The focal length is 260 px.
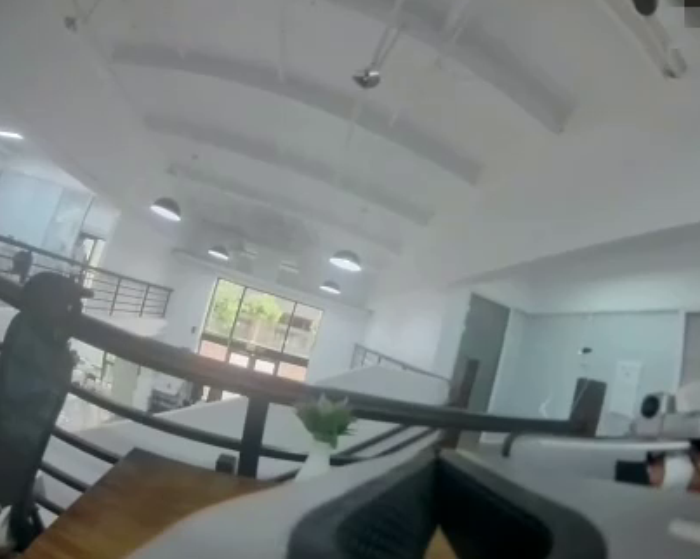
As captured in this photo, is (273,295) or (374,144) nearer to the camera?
(374,144)

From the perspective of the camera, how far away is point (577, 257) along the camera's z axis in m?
1.52

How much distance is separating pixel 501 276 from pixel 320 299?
4.68 m

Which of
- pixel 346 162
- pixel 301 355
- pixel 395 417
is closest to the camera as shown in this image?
pixel 395 417

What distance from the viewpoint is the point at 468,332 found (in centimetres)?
370.1

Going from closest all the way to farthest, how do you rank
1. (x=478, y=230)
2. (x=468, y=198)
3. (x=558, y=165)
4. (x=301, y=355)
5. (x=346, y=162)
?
(x=558, y=165) → (x=478, y=230) → (x=468, y=198) → (x=346, y=162) → (x=301, y=355)

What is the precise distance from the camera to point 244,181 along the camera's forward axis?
557.7cm

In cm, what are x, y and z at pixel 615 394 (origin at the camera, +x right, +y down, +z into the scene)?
(309.6, 131.3, 187.6)

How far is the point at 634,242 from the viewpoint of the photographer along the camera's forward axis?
101.9 cm

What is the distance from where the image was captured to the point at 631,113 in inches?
44.27

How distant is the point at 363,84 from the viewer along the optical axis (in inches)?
71.05

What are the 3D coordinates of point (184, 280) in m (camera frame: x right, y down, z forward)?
(-4.231, -0.080, 6.643)

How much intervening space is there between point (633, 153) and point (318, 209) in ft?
17.62

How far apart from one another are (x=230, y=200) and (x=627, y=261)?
7574mm

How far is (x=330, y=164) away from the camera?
14.703 feet

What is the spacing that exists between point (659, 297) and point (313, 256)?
6.75 meters

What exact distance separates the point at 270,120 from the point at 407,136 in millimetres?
2099

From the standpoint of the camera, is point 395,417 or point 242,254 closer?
point 395,417

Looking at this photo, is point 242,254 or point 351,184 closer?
point 351,184

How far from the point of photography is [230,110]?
3.83 m

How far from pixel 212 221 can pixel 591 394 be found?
25.525ft

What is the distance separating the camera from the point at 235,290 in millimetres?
6696

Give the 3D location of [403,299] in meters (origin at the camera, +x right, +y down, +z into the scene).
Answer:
(1.101, 0.402, 5.368)
